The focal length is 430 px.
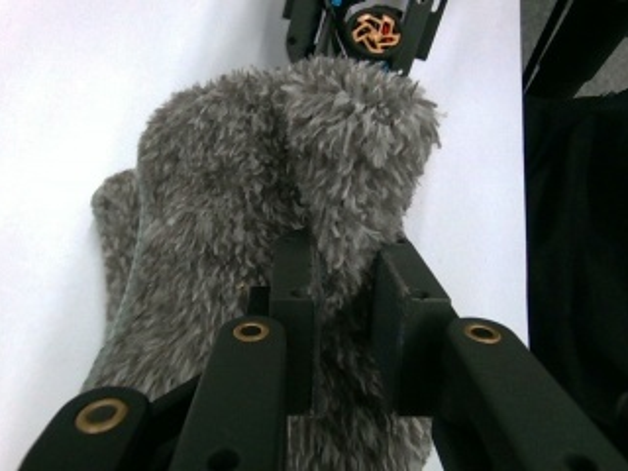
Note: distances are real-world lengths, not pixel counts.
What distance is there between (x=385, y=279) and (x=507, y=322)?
134mm

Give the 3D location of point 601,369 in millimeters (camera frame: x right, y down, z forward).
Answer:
(170, 80, 255)

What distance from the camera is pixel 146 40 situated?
217 mm

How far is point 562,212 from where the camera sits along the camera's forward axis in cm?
28.6

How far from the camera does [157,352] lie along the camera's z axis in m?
0.099

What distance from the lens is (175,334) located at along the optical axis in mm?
99

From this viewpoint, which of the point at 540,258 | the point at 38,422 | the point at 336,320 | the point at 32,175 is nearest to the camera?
the point at 336,320

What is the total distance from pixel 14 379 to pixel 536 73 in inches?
22.40

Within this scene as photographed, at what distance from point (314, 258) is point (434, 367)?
0.106ft

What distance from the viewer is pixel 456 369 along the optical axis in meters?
0.066

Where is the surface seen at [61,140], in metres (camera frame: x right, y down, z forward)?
(-0.118, -0.045, 0.195)

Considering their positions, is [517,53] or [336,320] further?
[517,53]

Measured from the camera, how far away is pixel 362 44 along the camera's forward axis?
154 millimetres

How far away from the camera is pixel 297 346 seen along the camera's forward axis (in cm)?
7.5

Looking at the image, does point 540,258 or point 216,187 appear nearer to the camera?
point 216,187

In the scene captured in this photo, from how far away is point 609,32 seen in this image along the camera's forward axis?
16.73 inches

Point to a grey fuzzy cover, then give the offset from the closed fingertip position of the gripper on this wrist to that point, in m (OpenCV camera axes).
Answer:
(230, 197), offset (-0.027, -0.017, -0.007)

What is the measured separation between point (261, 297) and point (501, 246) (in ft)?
0.507
